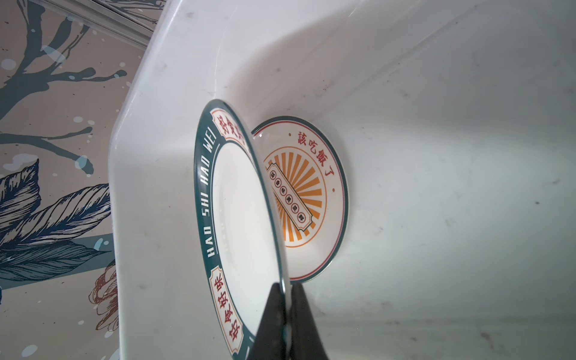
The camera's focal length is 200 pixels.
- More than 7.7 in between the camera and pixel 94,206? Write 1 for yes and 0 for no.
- 1
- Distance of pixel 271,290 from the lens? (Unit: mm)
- Around 87 mm
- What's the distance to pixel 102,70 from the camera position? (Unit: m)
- Around 0.449 m
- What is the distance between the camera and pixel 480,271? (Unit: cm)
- Around 14.0 cm
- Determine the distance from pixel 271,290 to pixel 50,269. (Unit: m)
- Around 0.647 m
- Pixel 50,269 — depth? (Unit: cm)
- Around 44.8 cm
